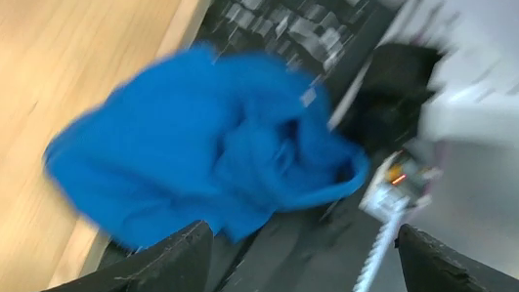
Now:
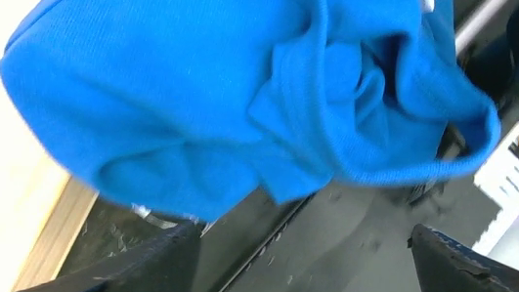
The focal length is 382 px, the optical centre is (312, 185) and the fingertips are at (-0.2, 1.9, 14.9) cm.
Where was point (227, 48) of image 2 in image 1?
[194, 138]
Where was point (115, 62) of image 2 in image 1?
[127, 152]
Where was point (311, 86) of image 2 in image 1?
[250, 153]
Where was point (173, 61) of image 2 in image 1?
[162, 148]
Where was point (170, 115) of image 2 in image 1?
[163, 181]
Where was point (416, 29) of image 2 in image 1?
[303, 116]
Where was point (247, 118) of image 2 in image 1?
[212, 178]
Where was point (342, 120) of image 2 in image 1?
[272, 172]
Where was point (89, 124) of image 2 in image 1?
[111, 194]
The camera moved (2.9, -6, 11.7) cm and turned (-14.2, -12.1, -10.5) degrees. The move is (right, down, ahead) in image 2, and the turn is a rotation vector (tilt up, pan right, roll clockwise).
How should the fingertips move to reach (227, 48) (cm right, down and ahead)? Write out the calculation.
In image 1: (194, 138)
Lens distortion: small
With the camera's turn undone = (194, 138) rotated by (14.2, 12.1, 10.5) degrees = (293, 26)
Shift in x = 293 - 227 = 66 px
Pixels from centre = 293 - 312 = -19 px
Depth = (focal length * move right - pixels from centre * move ahead) / shift = (382 * 2.9 - (-19) * 11.7) / 66 = (1107.8 - (-222.3)) / 66 = 1330.1 / 66 = 20.2 cm
Right of the camera = (x - centre x) * depth / focal length = (227 - 312) * 20.2 / 382 = -4.5 cm
Down from the camera = (y - centre y) * depth / focal length = (48 - 185) * 20.2 / 382 = -7.2 cm
Offset = (right, down, depth) - fingertips = (-4.5, -7.2, 20.2) - (-0.2, 1.9, 14.9) = (-4.3, -9.1, 5.3) cm
Would the fingertips close on that exact spot? no
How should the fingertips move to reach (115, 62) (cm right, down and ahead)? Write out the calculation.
In image 1: (127, 152)
Lens distortion: small
With the camera's turn undone = (127, 152) rotated by (14.2, 12.1, 10.5) degrees = (228, 33)
Shift in x = 228 - 115 = 113 px
Pixels from centre = 228 - 312 = -84 px
Depth = (focal length * move right - pixels from centre * move ahead) / shift = (382 * 2.9 - (-84) * 11.7) / 113 = (1107.8 - (-982.8)) / 113 = 2090.6 / 113 = 18.5 cm
Right of the camera = (x - centre x) * depth / focal length = (115 - 312) * 18.5 / 382 = -9.5 cm
Down from the camera = (y - centre y) * depth / focal length = (62 - 185) * 18.5 / 382 = -6.0 cm
Offset = (right, down, depth) - fingertips = (-9.5, -6.0, 18.5) - (-0.2, 1.9, 14.9) = (-9.3, -7.9, 3.6) cm
Would the fingertips close on that exact spot? no
